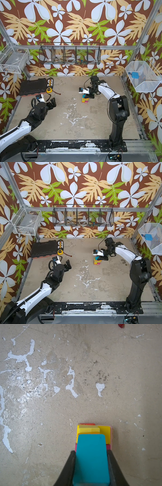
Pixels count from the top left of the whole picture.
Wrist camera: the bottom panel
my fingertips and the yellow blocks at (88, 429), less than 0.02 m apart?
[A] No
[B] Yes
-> A
